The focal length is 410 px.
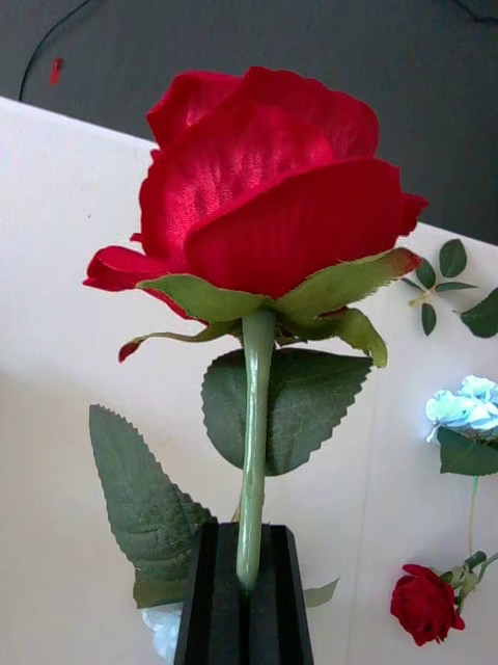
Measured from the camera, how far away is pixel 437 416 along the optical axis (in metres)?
0.554

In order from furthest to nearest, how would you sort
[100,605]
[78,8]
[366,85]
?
[366,85]
[78,8]
[100,605]

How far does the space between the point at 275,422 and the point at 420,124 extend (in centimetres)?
178.6

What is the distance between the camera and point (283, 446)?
10.1 cm

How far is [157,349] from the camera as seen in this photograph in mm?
457

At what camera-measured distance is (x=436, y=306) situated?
1.913 feet

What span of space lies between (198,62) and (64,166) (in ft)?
3.587

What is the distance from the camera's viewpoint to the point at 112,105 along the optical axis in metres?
1.188

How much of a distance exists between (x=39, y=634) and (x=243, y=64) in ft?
5.026

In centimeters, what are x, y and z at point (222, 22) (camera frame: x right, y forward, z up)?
(-8.0, 132.9, 102.6)

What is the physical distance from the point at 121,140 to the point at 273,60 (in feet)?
3.892

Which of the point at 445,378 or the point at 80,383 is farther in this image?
the point at 445,378

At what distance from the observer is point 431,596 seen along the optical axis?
0.494 metres

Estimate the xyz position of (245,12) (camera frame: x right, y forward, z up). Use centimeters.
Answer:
(-0.5, 135.8, 108.0)

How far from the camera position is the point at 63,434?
422 mm

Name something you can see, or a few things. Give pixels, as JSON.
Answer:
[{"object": "red flower", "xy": [264, 176]}]

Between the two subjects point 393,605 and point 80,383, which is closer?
point 80,383

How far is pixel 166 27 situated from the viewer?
126.6 cm
